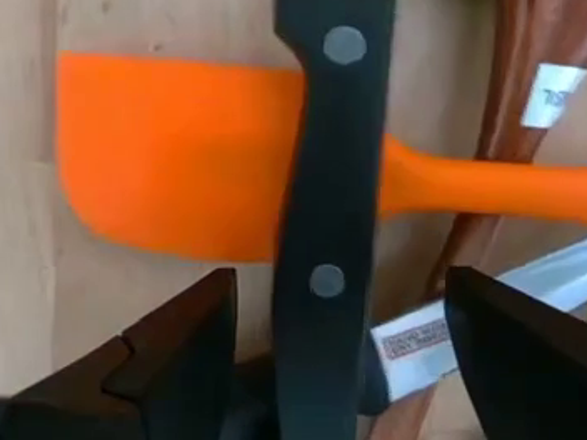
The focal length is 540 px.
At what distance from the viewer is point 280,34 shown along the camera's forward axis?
0.085 m

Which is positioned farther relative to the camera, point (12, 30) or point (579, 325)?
point (12, 30)

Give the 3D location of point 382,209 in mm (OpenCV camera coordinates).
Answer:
(18, -2, 106)

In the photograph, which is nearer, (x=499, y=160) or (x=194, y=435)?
(x=194, y=435)

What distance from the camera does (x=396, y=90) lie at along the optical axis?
0.389ft

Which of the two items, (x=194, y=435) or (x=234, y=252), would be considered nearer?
(x=194, y=435)

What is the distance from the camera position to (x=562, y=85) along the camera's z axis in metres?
0.102

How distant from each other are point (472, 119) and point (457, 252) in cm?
3.2

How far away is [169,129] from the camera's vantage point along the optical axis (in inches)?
3.95

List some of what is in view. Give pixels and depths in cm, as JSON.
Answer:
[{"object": "orange spatula", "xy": [169, 152], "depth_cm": 10.2}, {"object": "black-handled knife", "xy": [326, 92], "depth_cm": 8.6}]

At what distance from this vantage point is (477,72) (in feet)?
0.395

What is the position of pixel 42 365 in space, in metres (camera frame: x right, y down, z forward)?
(-0.057, 0.033, 0.124)

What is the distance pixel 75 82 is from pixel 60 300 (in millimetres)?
49

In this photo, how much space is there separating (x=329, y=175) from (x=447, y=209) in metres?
0.031

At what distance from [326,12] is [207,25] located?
0.035 m

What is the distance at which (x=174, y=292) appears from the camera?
124 mm

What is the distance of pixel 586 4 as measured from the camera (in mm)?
97

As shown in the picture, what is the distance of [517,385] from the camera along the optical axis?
0.080 meters
